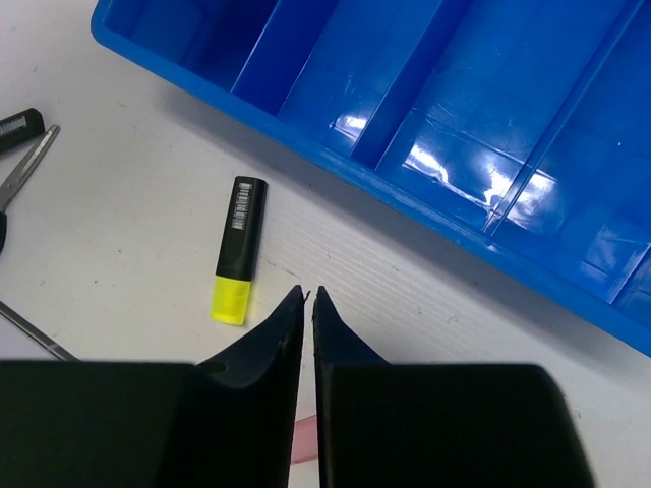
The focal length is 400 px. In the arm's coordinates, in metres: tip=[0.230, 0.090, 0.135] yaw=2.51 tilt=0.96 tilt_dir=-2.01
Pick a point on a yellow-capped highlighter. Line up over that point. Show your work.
Yellow-capped highlighter: pixel (236, 249)
Going straight down, the gripper lands at: (365, 283)
Gap right in the picture ≈ -0.088 m
Gap up in the picture ≈ 0.022 m
Picture right, in the arm's axes = (cos(yaw), sin(yaw)) = (cos(2.51), sin(2.51)) = (-0.807, 0.590)
Picture up, in the arm's axes = (-sin(yaw), cos(yaw)) = (-0.590, -0.807)
Move = gap right · picture right + gap up · picture up = -0.088 · (-0.807, 0.590) + 0.022 · (-0.590, -0.807) = (0.058, -0.070) m
Goal = tip + move = (0.230, 0.090) + (0.058, -0.070) = (0.288, 0.020) m
Length of the move = √(0.058² + (-0.070)²) = 0.091 m
Lined up to begin with (within 0.02 m)? 0.091 ≥ 0.02, so no
